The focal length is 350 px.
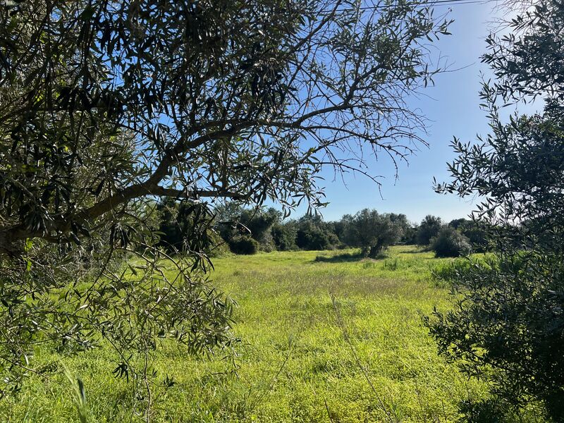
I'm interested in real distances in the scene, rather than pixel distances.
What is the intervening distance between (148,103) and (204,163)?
80 cm

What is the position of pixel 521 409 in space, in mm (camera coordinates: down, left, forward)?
(2241, -2712, 4020)

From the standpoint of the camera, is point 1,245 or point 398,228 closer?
point 1,245

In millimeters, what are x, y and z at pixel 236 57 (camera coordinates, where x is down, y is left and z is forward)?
(-788, 233, 1814)

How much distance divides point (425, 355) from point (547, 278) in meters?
4.11

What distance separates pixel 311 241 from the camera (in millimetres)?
46438

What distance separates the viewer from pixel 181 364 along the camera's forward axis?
597 centimetres

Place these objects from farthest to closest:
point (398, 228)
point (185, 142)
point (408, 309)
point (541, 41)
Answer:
point (398, 228), point (408, 309), point (541, 41), point (185, 142)

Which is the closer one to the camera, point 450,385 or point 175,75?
point 175,75

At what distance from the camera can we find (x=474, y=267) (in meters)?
3.50

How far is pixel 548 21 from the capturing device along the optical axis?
8.68ft

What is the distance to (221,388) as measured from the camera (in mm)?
4828

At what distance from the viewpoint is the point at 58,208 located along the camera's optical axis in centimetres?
152

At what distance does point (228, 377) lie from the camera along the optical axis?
479 cm

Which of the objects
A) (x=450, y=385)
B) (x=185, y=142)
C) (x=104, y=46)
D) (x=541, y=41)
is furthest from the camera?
(x=450, y=385)

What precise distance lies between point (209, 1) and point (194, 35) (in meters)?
0.19

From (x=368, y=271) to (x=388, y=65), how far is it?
1827 centimetres

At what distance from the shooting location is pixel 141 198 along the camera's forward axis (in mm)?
2172

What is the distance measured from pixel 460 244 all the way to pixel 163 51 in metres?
4.19

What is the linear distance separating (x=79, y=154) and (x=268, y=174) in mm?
1066

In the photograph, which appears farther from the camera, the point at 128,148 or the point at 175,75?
the point at 128,148

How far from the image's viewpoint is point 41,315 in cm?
257

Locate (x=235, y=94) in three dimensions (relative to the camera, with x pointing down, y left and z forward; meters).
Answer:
(-0.63, 0.25, 1.90)
